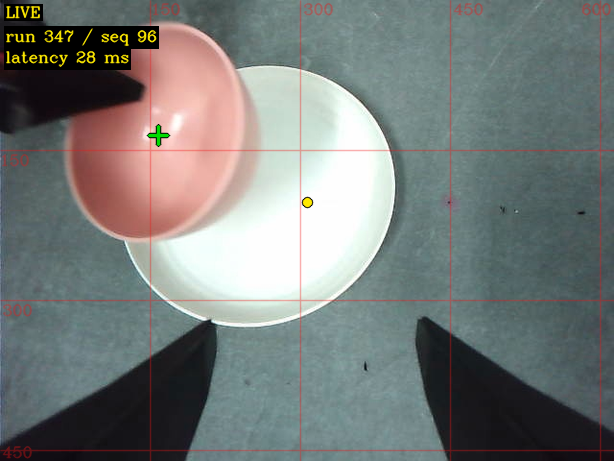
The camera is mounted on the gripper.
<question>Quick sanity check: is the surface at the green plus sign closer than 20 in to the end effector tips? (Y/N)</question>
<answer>Y.</answer>
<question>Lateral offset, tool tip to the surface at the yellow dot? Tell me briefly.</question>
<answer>My estimate is 0.2 in left.</answer>
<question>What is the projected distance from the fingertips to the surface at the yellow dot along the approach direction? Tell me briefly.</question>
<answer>The surface at the yellow dot is 8.2 in ahead.</answer>
